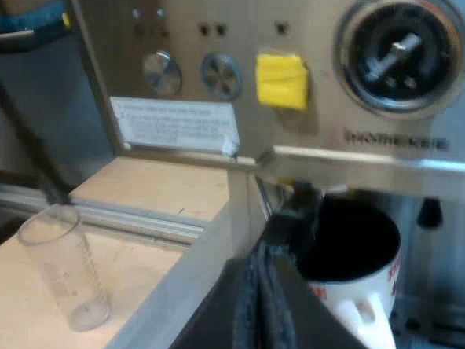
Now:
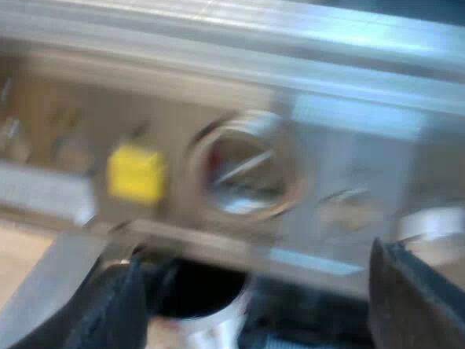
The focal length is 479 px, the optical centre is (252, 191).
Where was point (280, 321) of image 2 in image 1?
[434, 323]
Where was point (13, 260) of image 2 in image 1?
[148, 267]
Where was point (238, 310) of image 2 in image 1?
[389, 284]
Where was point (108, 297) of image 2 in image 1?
on the gripper
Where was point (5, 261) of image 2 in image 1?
[140, 268]
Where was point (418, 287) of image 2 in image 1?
on the gripper
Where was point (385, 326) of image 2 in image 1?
on the gripper
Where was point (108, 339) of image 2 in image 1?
on the gripper
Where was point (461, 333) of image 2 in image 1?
on the gripper
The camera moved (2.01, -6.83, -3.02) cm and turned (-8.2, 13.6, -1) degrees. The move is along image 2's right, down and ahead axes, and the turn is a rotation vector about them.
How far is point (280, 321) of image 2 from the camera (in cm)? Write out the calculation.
Same point in image 1: (434, 323)
Lens distortion: small
With the camera's turn undone = (434, 323) rotated by (8.2, -13.6, 1) degrees = (308, 248)
Shift in y = 248 - 321 = -73 px
Pixels from centre = 248 - 191 = 57 px
Depth = (focal length × move down - pixels from centre × move ahead) / shift = (479 × (-6.83) - 57 × (-3.02)) / (-73) = (-3271.57 - (-172.14)) / (-73) = -3099.43 / (-73) = 42.5 cm
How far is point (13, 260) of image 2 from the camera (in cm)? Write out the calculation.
Same point in image 1: (148, 267)
Lens distortion: small
With the camera's turn undone = (148, 267) rotated by (8.2, -13.6, 1) degrees = (21, 198)
Shift in y = 198 - 260 = -62 px
Pixels from centre = 198 - 191 = 7 px
Depth = (focal length × move down - pixels from centre × move ahead) / shift = (479 × (-6.83) - 7 × (-3.02)) / (-62) = (-3271.57 - (-21.14)) / (-62) = -3250.43 / (-62) = 52.4 cm
